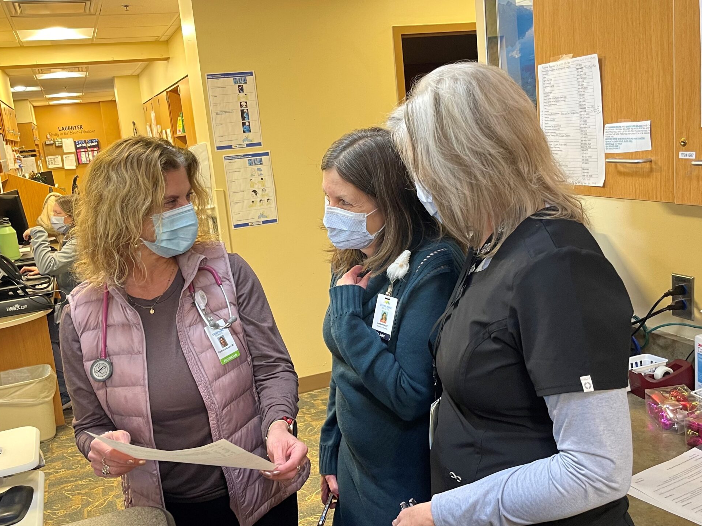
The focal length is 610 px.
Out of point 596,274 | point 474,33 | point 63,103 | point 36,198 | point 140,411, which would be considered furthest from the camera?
point 63,103

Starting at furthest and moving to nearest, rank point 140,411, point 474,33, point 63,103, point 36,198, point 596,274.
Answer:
point 63,103
point 36,198
point 474,33
point 140,411
point 596,274

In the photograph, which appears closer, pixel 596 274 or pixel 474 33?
pixel 596 274

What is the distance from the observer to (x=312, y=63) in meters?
3.81

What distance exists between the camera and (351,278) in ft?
4.56

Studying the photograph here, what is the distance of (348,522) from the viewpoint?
143 cm

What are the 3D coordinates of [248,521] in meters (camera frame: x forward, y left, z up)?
(1.45, 0.24, -0.62)

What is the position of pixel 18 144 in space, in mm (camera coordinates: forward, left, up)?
(9957, 5466, 1952)

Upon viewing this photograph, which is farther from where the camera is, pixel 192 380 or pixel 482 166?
pixel 192 380

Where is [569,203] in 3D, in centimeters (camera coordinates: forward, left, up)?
(100, -35, 10)

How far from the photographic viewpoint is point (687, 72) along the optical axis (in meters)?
1.21

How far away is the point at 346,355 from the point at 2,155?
7143 mm

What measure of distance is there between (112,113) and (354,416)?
15.7 metres

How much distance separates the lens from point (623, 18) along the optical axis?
1.35 m

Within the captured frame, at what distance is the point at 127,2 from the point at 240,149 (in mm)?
2268

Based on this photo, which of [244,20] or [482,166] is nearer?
[482,166]

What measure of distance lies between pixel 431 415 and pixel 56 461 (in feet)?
9.74

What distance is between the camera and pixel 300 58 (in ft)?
12.4

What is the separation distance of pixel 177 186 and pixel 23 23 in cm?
507

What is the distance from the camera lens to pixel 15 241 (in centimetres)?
507

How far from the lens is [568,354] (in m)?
0.86

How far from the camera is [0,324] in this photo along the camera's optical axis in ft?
11.3

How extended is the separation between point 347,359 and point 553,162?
56 centimetres
